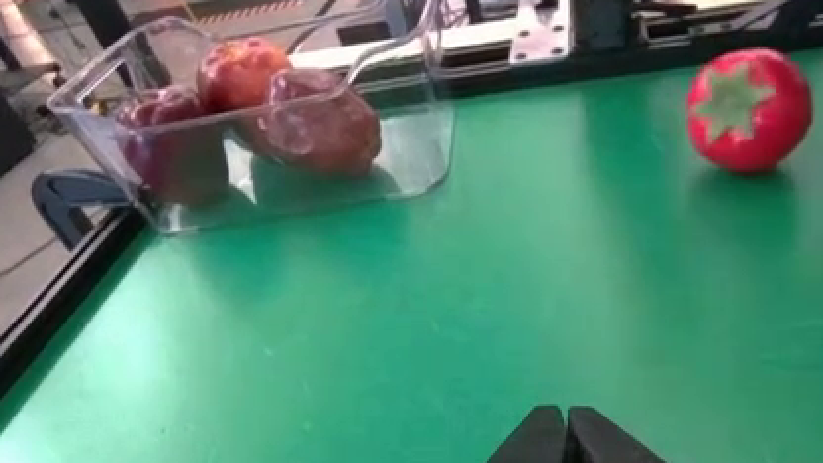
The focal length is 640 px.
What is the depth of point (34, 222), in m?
2.657
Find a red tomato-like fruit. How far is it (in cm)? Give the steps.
Location: (750, 113)
Edges: (687, 111), (812, 111)
Apparent size = 812 - 687 = 125 px
Physical size ~ 6.9 cm
Depth = focal length * physical size / apparent size = 640 * 6.9 / 125 = 35.3 cm
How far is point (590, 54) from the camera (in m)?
0.527
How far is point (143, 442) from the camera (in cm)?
32.6
